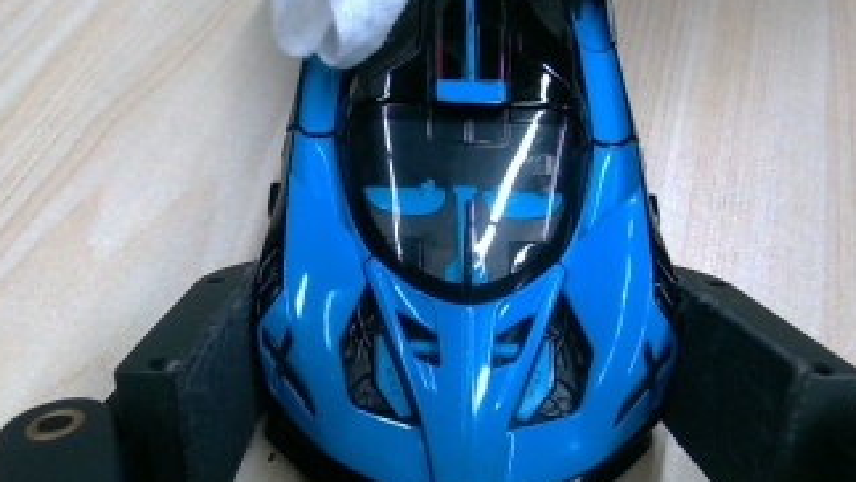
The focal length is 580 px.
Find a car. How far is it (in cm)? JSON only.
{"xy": [465, 337], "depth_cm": 7.7}
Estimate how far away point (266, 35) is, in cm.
14.7
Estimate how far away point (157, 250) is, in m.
0.119
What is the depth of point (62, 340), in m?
0.110
